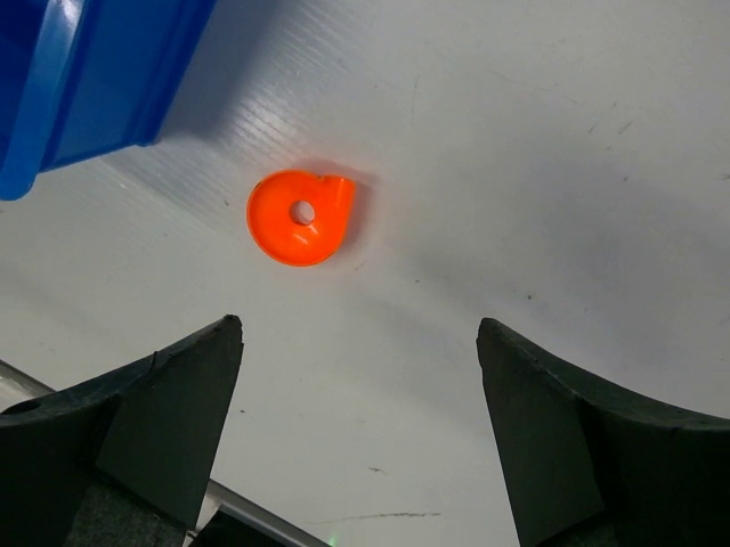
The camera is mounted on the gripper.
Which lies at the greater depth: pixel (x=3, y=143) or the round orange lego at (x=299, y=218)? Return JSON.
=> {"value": "round orange lego at (x=299, y=218)"}
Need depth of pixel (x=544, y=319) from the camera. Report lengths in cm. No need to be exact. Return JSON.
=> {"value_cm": 24}
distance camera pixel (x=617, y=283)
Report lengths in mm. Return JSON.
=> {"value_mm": 222}
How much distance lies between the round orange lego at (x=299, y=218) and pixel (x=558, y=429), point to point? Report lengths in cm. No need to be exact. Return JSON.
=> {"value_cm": 17}
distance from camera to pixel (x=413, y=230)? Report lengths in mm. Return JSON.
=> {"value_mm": 224}
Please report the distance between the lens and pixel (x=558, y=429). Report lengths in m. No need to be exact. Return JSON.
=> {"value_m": 0.08}
